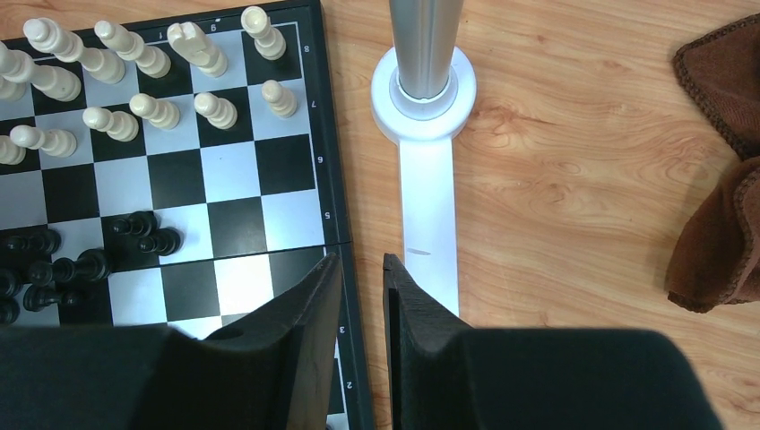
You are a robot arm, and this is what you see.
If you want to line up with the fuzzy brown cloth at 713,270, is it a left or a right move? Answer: Right
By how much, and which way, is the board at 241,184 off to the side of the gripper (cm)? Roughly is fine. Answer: 7 centimetres left
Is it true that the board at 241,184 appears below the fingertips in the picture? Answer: No
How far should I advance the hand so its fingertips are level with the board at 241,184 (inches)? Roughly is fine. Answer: Roughly 3 inches
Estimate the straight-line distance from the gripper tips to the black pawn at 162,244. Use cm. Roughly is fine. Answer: Roughly 12 centimetres
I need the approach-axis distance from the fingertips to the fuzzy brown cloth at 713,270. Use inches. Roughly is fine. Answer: Roughly 1 inch
